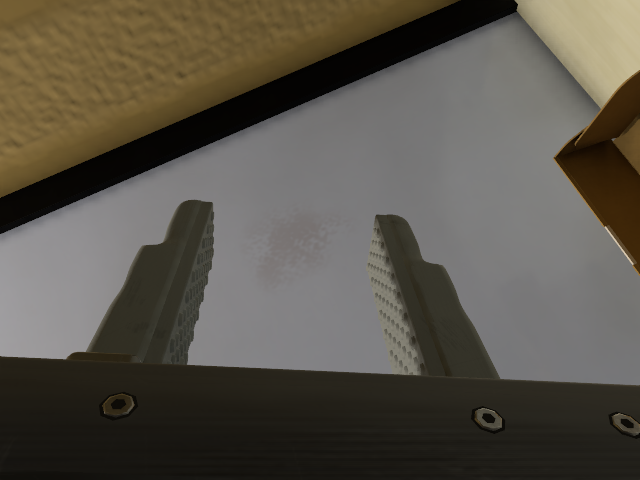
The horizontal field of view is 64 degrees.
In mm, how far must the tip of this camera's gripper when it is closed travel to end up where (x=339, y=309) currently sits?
376

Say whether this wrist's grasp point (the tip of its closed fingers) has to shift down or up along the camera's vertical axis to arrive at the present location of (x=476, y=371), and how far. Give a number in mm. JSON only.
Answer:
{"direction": "down", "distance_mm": 27}

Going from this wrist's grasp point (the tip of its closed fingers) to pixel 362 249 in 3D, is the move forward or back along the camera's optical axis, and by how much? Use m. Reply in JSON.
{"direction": "forward", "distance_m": 0.391}

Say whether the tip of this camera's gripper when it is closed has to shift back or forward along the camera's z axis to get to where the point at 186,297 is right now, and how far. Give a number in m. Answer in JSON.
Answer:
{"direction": "back", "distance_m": 0.048}

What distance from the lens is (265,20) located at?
0.603 meters

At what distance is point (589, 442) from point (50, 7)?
24.41 inches

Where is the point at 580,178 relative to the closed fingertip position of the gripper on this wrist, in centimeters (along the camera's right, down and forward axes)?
(20.3, -4.4, 22.0)

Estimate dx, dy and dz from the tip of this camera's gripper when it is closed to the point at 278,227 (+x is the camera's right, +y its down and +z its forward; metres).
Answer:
(-0.038, -0.013, 0.418)

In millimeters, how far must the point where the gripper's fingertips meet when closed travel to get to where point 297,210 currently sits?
424

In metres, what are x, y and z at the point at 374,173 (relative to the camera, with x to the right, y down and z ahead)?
(0.063, -0.076, 0.591)

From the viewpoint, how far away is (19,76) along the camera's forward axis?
22.18 inches

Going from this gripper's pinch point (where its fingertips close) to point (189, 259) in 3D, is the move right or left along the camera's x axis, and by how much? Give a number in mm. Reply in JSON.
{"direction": "left", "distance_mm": 23}

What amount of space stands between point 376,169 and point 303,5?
213mm

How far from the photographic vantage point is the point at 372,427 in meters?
0.069

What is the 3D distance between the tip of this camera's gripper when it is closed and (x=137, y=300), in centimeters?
6.5

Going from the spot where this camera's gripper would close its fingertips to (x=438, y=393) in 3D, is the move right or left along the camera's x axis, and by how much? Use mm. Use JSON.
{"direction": "right", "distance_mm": 26}

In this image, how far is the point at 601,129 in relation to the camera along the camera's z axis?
0.369 meters

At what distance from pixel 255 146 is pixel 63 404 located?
1.914 ft

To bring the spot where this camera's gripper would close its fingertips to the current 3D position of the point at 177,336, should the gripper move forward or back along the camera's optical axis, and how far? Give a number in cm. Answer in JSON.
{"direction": "back", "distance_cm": 5.8}

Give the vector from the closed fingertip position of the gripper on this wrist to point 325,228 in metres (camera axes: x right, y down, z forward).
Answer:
(0.015, -0.011, 0.407)
